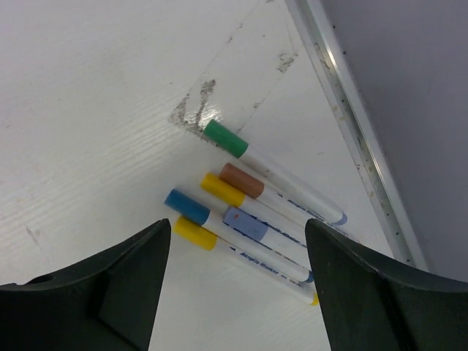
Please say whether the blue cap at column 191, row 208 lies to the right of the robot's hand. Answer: no
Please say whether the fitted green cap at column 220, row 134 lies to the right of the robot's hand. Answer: no
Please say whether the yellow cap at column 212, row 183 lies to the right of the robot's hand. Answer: no
